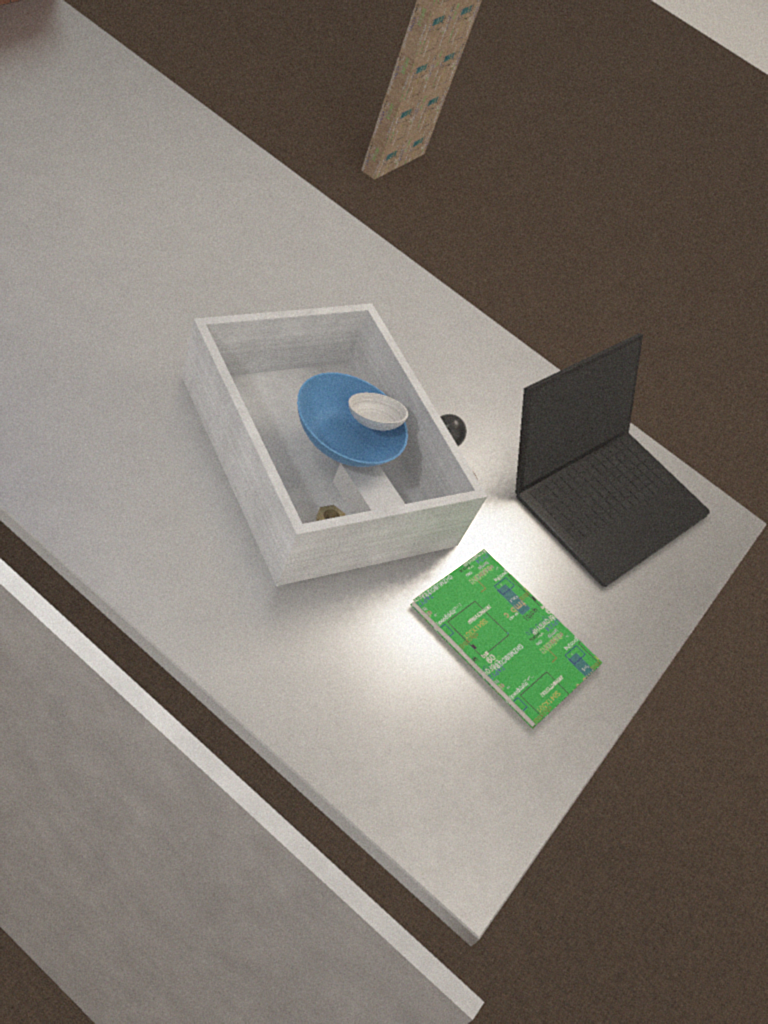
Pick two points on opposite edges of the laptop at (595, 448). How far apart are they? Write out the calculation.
Real size ≈ 32.9 cm
Edge pixels: (558, 371), (647, 557)
Size in pixels = √((647 − 558)² + (557 − 371)²) = 206 px
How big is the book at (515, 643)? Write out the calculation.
Real size ≈ 24.0 cm
Edge pixels: (447, 574), (567, 695)
Size in pixels = √((567 − 447)² + (695 − 574)²) = 170 px
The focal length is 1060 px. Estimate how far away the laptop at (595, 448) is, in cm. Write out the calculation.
Depth = focal length × real size / size in pixels = 1060 × 32.9 / 206 = 169.3 cm
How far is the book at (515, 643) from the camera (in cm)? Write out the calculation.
Depth = focal length × real size / size in pixels = 1060 × 24.0 / 170 = 149.6 cm
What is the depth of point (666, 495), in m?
1.785
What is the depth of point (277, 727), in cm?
131.9
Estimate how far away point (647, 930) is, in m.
2.188
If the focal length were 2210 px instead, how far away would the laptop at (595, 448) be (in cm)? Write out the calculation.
Depth = focal length × real size / size in pixels = 2210 × 32.9 / 206 = 353.0 cm
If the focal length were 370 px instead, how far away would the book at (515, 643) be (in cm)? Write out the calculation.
Depth = focal length × real size / size in pixels = 370 × 24.0 / 170 = 52.2 cm
